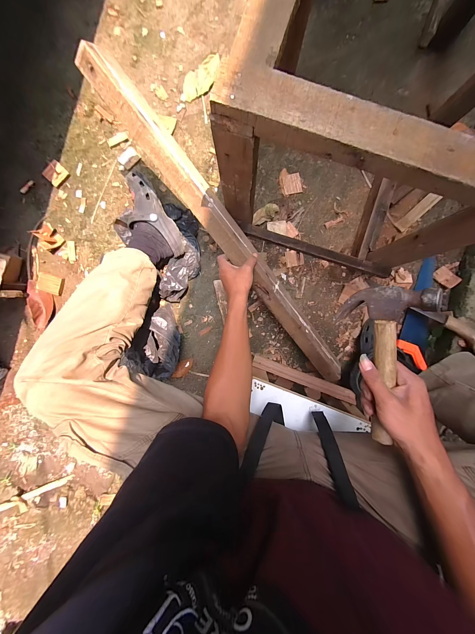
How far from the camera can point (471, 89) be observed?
472 mm

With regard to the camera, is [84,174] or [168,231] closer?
[168,231]

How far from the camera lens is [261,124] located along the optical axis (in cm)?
29.5

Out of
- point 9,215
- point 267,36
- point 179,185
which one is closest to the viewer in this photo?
point 267,36

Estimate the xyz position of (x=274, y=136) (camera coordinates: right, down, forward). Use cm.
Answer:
(4.9, -23.7, 30.6)

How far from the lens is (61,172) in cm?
70.1

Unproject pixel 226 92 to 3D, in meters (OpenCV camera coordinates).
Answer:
(-0.013, -0.272, 0.282)

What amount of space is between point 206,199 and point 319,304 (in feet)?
1.455

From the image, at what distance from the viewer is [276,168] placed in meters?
0.713

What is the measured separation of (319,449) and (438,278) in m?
0.666

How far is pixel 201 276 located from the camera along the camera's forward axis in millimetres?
724

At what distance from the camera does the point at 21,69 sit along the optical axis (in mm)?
686

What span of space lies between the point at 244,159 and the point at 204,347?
514mm

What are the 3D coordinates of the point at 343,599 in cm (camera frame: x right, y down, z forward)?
(8.2, 21.9, 18.1)

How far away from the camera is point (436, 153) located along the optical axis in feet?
0.926

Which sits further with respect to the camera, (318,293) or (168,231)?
(318,293)

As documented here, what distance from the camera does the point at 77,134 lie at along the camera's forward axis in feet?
2.317

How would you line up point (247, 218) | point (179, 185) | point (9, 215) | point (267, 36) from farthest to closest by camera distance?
point (9, 215) > point (247, 218) > point (179, 185) > point (267, 36)

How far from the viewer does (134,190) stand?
2.021 ft

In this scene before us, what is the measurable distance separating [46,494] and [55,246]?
78.9 cm

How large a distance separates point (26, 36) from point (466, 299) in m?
1.485

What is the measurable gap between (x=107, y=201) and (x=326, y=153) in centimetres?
67.4

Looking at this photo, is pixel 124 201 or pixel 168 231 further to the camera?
pixel 124 201
